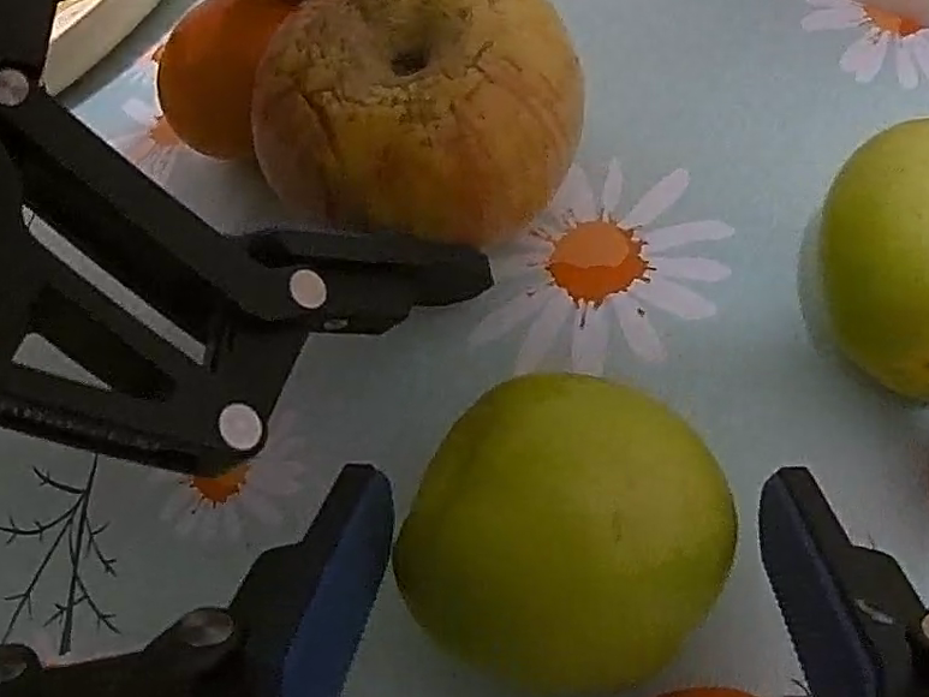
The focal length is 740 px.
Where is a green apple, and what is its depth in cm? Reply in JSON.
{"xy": [565, 541], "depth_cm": 9.1}
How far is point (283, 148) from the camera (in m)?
0.135
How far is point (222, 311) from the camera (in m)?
0.105
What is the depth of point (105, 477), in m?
0.152
